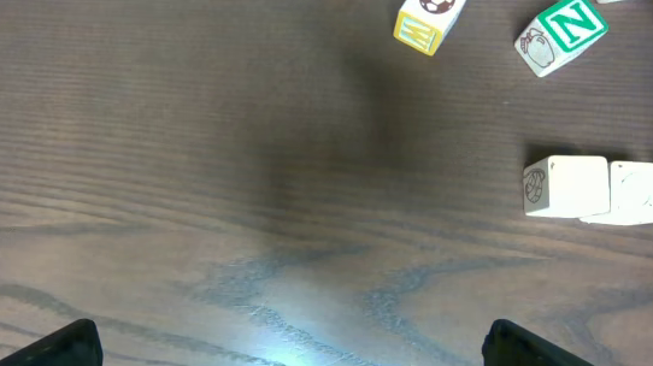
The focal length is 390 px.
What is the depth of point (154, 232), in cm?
26.2
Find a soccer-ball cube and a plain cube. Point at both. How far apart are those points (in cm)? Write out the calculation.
Soccer-ball cube: at (434, 5), depth ≈ 23.0 cm
Plain cube: at (565, 179), depth ≈ 20.7 cm
Gap in the image plane ≈ 12.2 cm
Depth gap = 23.0 - 20.7 = 2.3 cm
Distance = sqrt(gap in the image plane^2 + depth gap^2) = sqrt(12.2^2 + 2.3^2) = 12.4 cm
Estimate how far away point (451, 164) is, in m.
0.25
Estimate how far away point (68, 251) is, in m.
0.27
